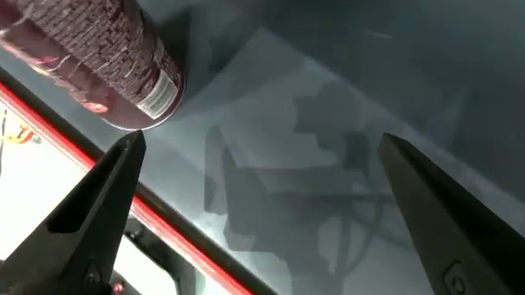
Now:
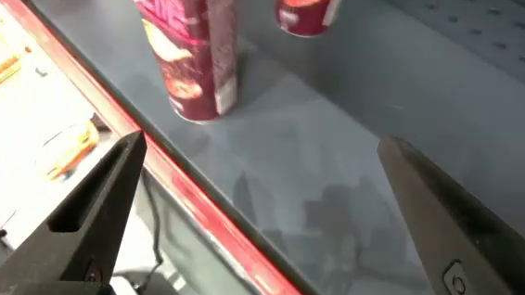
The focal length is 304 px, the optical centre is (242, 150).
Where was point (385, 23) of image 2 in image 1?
out of view
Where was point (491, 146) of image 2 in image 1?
[491, 76]
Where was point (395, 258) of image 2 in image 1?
[368, 240]
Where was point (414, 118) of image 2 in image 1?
[391, 49]
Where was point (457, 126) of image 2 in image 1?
[448, 54]
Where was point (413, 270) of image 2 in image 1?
[389, 252]
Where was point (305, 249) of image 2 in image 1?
[258, 244]
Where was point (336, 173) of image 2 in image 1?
[291, 142]
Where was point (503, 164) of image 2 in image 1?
[505, 100]
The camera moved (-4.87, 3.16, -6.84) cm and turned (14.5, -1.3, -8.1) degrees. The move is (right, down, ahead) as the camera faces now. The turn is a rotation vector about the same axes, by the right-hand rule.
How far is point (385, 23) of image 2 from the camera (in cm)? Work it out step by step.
Match in image 1: out of view, so can't triangulate
Estimated depth ≈ 35.4 cm
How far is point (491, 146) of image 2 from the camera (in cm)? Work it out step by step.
Match in image 1: (491, 76)
Lens distortion: small
Corrected for the turn = (491, 76) rotated by (-14.5, 1.3, 8.1) degrees = (502, 190)
Disparity in y = 190 - 146 = 44 px
Pixels from centre = 190 - 150 = 40 px
Depth = (focal length × move down - pixels from centre × move ahead) / disparity = (304 × 3.16 - 40 × (-6.84)) / 44 = (960.64 - (-273.6)) / 44 = 1234.24 / 44 = 28.1 cm
